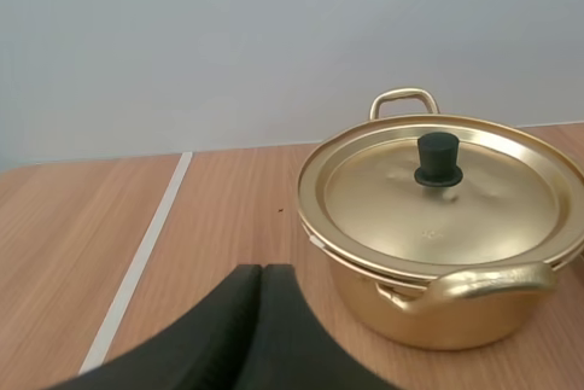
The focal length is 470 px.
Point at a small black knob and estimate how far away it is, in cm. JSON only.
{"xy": [438, 159], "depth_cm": 26.3}
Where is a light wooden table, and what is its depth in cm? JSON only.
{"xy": [30, 242], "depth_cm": 38.5}
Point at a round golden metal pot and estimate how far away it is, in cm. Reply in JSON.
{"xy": [451, 295], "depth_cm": 19.3}
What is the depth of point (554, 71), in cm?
45.0
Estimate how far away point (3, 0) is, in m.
0.414
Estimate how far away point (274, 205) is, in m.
0.402
